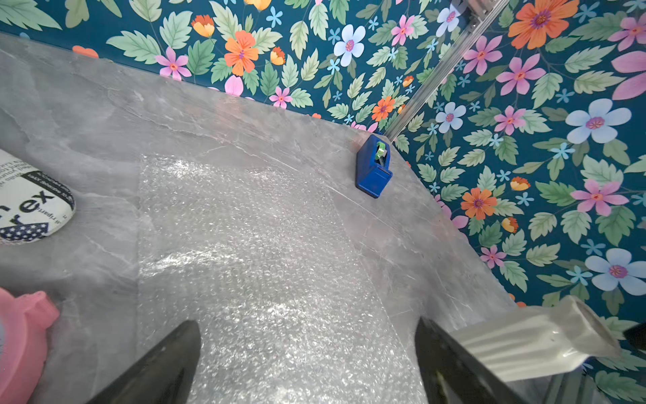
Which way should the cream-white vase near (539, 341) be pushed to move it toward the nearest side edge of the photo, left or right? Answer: right
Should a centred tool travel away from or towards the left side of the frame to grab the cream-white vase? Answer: away from
